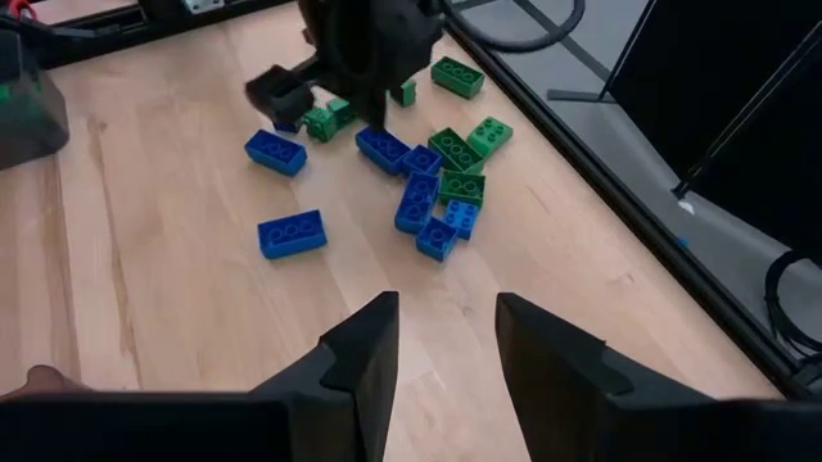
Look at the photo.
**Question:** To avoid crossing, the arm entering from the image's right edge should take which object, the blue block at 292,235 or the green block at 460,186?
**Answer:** The green block

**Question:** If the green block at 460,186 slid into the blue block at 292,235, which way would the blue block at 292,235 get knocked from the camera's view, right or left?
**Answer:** Left

